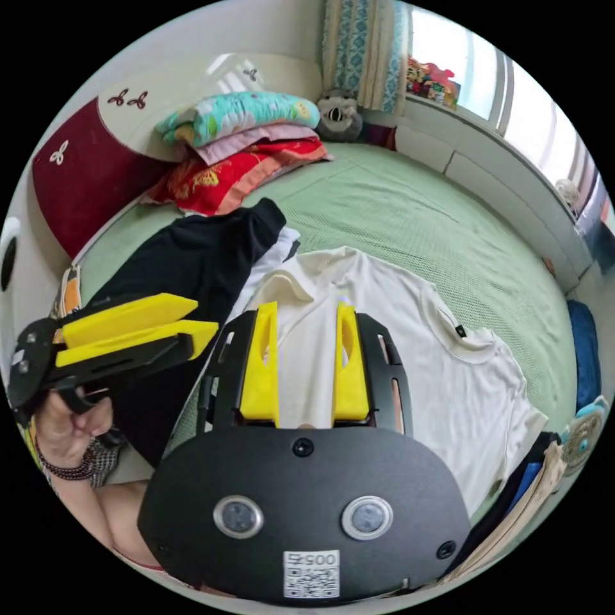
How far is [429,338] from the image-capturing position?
269 mm

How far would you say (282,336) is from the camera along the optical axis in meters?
0.262

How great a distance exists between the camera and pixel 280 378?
9.31 inches

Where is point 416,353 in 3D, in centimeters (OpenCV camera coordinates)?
(17.2, 6.8, 25.8)

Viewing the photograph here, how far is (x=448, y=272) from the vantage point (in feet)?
1.133

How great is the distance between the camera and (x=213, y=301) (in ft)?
0.658

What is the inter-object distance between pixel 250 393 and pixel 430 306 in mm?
331

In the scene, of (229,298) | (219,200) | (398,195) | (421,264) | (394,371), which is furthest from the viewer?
(398,195)

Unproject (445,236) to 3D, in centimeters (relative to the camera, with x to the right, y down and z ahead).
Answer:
(40.7, -22.6, 42.4)

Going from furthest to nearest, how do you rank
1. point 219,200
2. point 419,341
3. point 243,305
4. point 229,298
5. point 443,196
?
point 443,196
point 219,200
point 419,341
point 243,305
point 229,298

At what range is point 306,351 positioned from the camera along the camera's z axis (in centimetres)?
25.7

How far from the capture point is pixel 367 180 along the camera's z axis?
0.567 meters

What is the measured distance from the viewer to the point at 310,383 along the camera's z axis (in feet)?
0.776

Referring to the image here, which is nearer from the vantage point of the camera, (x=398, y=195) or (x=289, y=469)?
(x=289, y=469)

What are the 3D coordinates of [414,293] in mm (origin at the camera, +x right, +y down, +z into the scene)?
(195, -34, 305)

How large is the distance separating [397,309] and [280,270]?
0.680ft

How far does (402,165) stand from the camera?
752 mm

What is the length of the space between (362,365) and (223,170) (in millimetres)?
633

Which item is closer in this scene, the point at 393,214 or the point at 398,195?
the point at 393,214

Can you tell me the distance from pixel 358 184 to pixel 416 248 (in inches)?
14.09

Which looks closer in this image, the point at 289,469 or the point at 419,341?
the point at 289,469

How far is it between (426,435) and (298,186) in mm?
715

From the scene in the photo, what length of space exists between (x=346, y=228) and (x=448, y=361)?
0.354 metres
